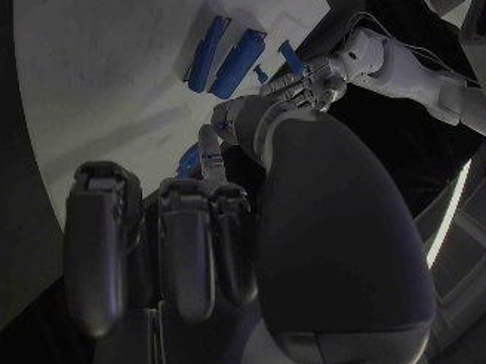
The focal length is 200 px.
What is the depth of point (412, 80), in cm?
39.9
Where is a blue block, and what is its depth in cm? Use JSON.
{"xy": [251, 45], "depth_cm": 15.5}
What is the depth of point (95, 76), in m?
0.089
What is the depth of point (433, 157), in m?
1.075
